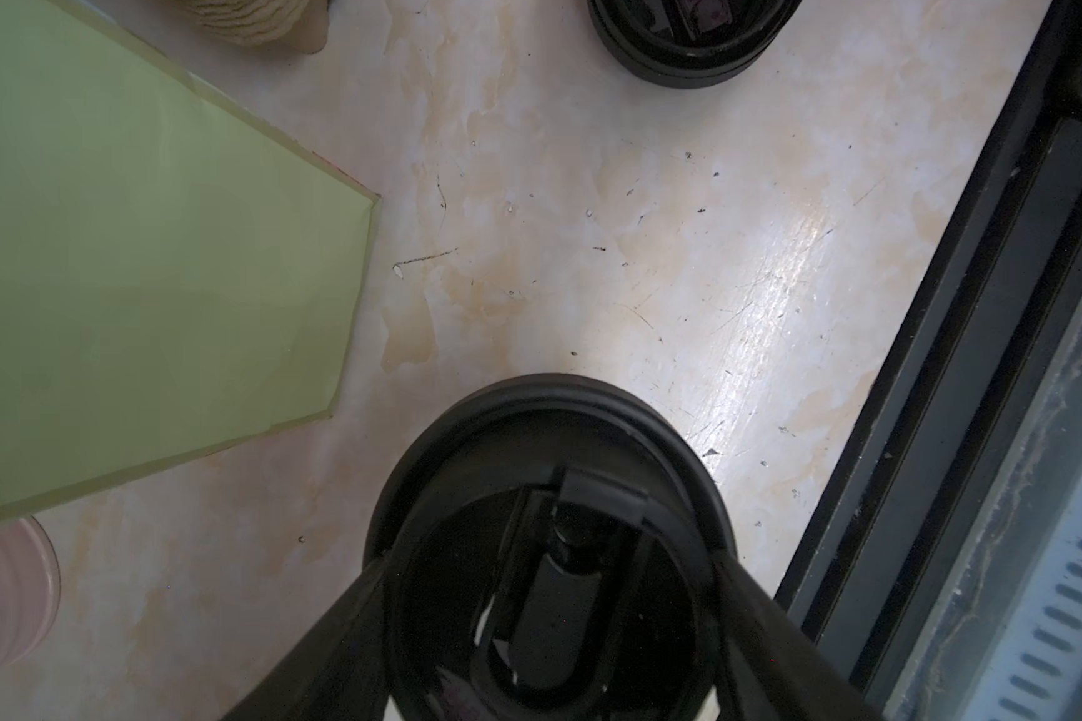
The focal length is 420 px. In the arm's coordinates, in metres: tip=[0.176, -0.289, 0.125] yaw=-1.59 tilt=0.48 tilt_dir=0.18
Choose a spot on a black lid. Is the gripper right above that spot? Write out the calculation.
Black lid: pixel (687, 37)
Going straight down, the gripper lands at: (543, 586)
Offset right in the image ≈ 0.055 m
Offset up in the image ≈ 0.175 m
Image right, in the arm's axes = (cos(yaw), sin(yaw)) = (cos(-1.59), sin(-1.59)) = (-0.019, -1.000)
Image up, in the arm's axes = (-sin(yaw), cos(yaw)) = (1.000, -0.019)
Move = offset right × image right + offset up × image up = 0.055 × (-0.019, -1.000) + 0.175 × (1.000, -0.019) = (0.174, -0.058) m
Target = tip + move = (0.176, -0.289) + (0.174, -0.058) = (0.350, -0.347) m
Length of the move = √(0.174² + (-0.058)²) = 0.183 m
Lined up (within 0.02 m)? 0.183 ≥ 0.02, so no
